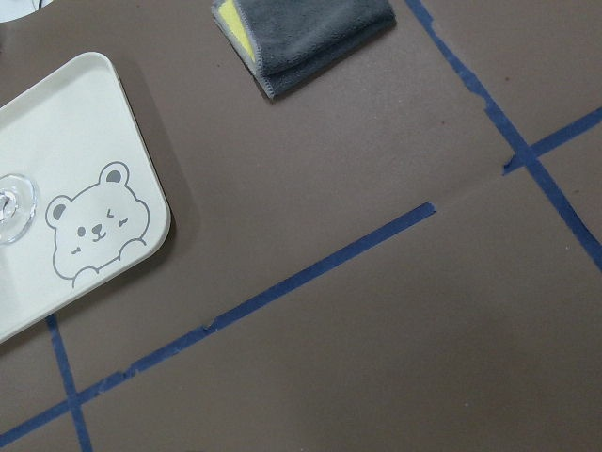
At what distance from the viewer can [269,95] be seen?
14.33 inches

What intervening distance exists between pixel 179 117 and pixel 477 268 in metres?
0.279

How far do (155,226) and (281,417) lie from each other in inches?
7.24

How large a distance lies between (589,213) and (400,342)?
0.493ft

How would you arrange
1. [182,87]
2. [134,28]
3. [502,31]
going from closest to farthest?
1. [502,31]
2. [182,87]
3. [134,28]

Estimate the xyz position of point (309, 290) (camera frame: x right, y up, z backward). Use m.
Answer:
(0.006, -0.049, -0.323)

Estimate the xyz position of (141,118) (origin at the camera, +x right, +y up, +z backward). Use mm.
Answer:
(-148, 98, -402)

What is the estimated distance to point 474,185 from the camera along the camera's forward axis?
308 mm

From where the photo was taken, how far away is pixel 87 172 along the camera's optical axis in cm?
40.2

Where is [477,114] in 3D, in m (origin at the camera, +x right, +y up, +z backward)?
(0.128, 0.081, -0.319)

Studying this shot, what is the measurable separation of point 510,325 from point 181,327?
0.239 m

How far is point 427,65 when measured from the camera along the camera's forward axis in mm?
339

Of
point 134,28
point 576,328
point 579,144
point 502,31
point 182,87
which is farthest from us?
point 134,28

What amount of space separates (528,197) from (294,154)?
0.173m

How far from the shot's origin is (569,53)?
1.022 feet

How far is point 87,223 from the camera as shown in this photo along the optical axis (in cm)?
38.9

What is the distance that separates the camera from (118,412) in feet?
1.118

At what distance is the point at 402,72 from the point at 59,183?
32.4cm

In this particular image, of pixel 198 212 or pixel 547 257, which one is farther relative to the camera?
pixel 198 212

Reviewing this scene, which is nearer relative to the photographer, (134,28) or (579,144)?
(579,144)

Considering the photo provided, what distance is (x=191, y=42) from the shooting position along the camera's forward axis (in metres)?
0.407

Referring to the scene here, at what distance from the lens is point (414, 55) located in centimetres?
34.3

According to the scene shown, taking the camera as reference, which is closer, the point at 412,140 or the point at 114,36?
the point at 412,140
